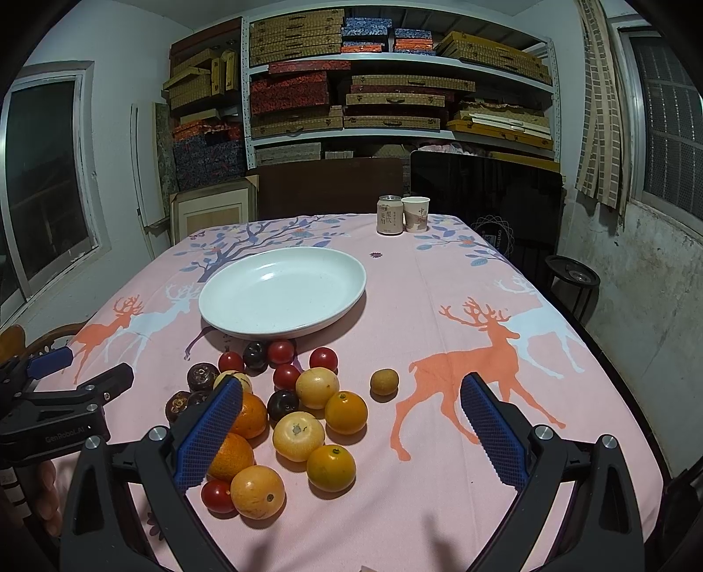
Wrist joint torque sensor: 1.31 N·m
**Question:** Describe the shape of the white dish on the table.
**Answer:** The white dish is oval.

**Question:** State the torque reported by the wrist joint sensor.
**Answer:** The wrist joint torque is 1.31 N·m.

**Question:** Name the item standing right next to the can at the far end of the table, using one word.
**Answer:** Cup

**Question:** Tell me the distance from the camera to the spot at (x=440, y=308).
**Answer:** Around 37.9 cm.

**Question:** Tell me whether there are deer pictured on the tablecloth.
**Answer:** Yes, there are deer pictured on the tablecloth.

